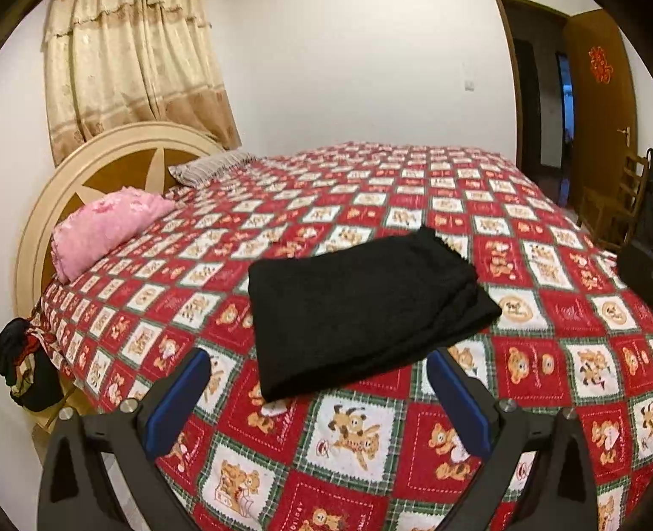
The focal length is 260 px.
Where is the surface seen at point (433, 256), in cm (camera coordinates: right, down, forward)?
(14.8, -1.4, 34.0)

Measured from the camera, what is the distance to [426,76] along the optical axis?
1.646 metres

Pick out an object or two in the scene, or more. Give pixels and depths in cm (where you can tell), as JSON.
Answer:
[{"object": "striped pillow", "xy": [210, 168], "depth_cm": 146.6}, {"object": "pink pillow", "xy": [108, 228], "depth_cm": 74.3}, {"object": "red bear-patterned bedspread", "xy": [410, 453], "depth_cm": 17.7}, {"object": "round headboard", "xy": [91, 172]}, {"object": "black pants", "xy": [359, 308], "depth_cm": 29.9}]

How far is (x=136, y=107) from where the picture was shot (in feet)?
3.636

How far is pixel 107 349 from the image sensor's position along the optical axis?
342 mm

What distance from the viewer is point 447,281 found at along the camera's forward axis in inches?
11.62

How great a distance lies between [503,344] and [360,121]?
2.213 metres

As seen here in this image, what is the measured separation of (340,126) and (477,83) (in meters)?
1.322

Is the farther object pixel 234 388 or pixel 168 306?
pixel 168 306

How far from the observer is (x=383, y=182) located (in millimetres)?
780

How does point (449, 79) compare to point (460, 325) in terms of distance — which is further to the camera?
point (449, 79)

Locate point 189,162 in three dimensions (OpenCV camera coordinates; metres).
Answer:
(-0.973, -0.755, 1.586)

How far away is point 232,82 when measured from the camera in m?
1.809

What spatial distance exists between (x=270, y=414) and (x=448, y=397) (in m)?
0.208

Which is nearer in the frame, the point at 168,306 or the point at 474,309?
the point at 474,309

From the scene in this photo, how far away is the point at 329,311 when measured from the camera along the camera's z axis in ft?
0.994

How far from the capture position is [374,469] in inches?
6.78

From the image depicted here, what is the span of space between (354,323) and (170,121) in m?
1.938
